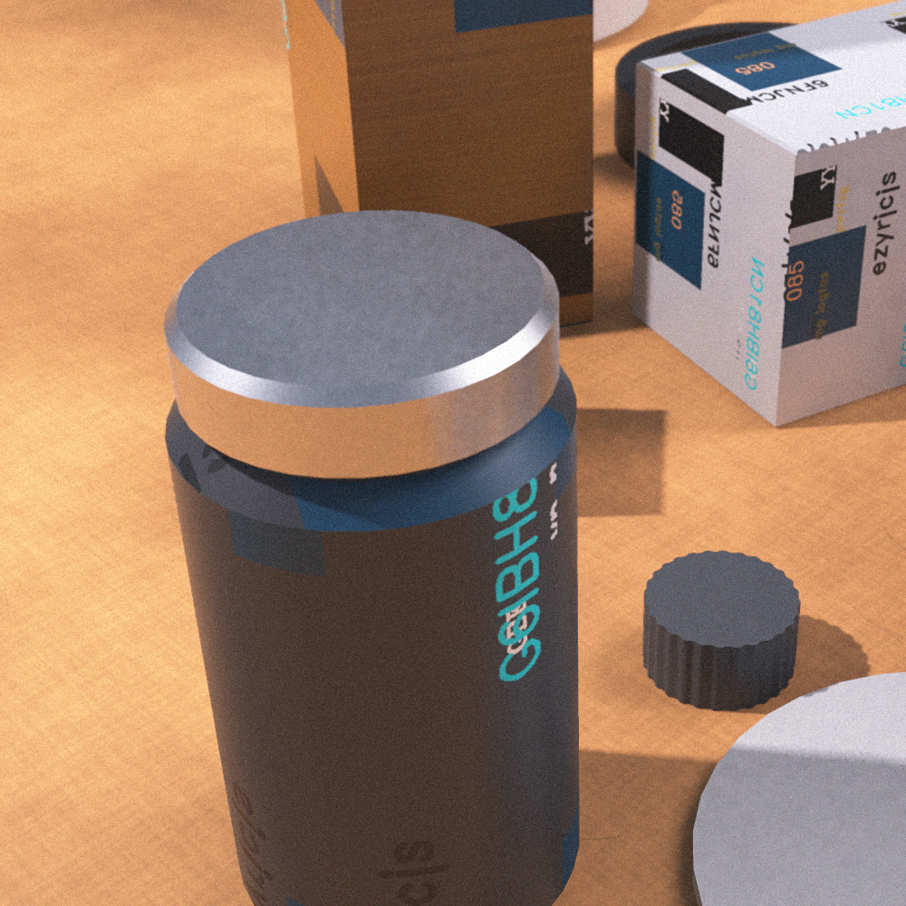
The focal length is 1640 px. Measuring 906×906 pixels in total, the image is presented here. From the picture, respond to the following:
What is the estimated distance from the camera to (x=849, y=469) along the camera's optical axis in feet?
1.284

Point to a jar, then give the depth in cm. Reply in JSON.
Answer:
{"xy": [383, 558], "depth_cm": 22.1}

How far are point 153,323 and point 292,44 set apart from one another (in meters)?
0.092

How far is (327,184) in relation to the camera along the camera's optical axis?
18.22 inches

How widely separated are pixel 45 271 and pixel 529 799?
297 mm

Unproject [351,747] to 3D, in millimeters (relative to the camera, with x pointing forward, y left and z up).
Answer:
(241, 15, -43)

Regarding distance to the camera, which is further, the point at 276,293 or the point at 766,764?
the point at 766,764

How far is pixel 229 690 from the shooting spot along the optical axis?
0.249m

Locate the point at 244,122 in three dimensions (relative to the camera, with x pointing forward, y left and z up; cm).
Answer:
(58.9, 7.5, 11.9)

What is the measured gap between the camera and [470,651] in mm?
234

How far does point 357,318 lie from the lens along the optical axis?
0.226 meters

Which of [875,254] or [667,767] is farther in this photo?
[875,254]

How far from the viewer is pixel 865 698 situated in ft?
1.048

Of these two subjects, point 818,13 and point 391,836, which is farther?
point 818,13

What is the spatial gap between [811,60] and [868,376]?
81 millimetres

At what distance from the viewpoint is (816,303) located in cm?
39.2

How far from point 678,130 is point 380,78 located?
7.5cm

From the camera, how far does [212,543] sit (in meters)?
0.232
